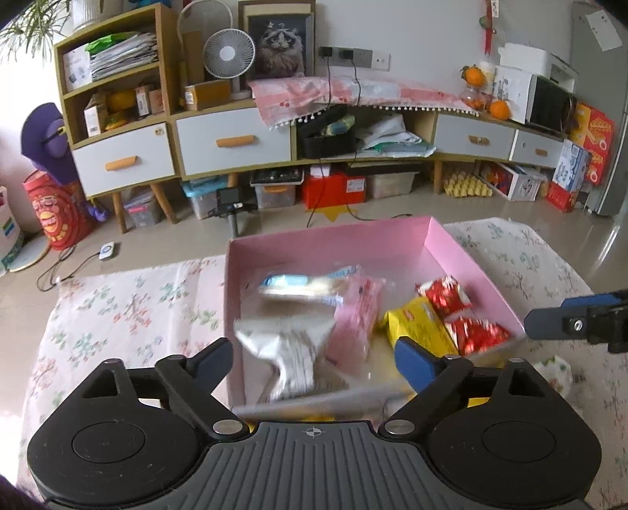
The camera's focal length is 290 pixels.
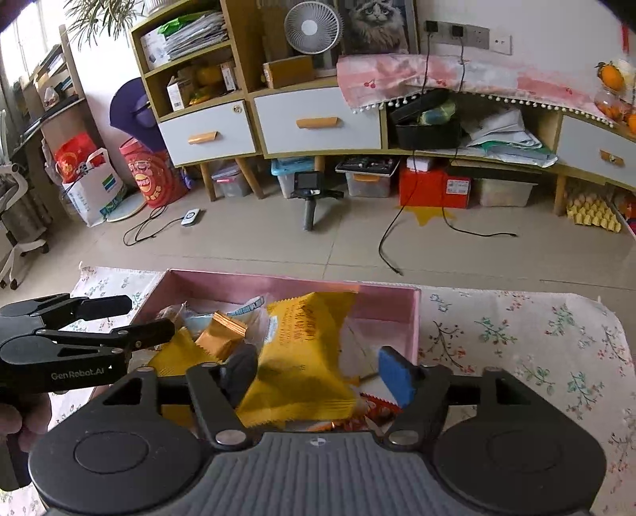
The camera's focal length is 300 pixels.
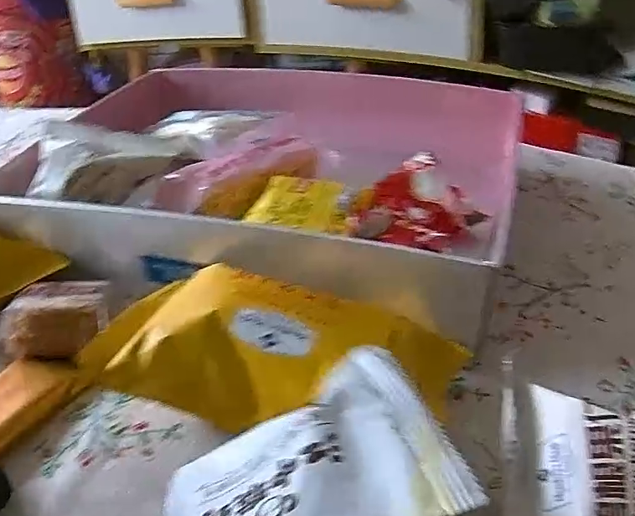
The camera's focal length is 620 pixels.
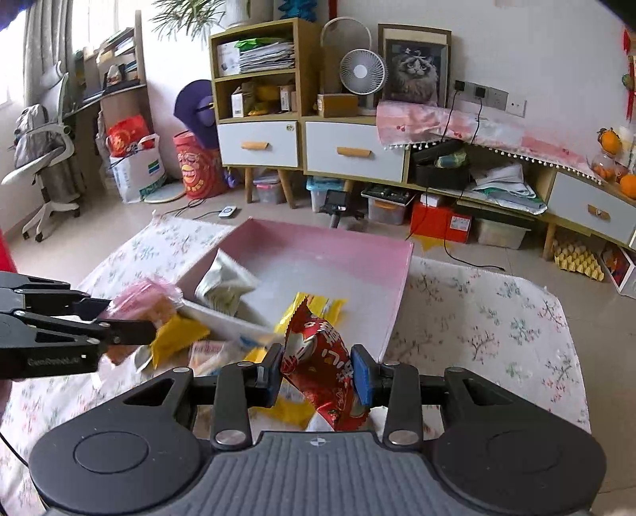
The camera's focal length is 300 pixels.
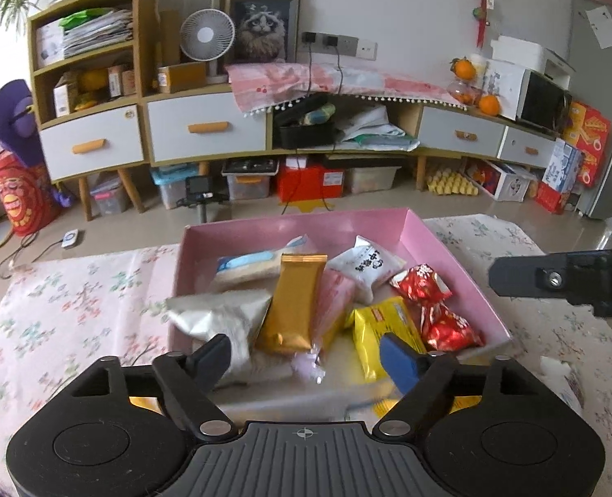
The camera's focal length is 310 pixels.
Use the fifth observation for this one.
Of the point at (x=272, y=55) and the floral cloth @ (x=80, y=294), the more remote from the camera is the point at (x=272, y=55).
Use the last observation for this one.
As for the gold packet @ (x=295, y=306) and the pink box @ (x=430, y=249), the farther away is the pink box.
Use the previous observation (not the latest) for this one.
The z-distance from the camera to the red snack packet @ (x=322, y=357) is 12.8 centimetres.
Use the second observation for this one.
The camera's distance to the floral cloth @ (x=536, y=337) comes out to 21.2 centimetres.
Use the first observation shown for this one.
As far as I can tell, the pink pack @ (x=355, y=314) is 24.4 centimetres from the camera.
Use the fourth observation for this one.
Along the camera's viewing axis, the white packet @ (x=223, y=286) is 31.0 centimetres out.
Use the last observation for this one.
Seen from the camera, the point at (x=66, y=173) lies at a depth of 74.5 centimetres.
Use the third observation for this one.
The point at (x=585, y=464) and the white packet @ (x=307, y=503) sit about 7.2 centimetres from each other.
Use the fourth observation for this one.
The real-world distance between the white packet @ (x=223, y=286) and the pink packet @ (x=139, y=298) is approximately 12.9 centimetres.
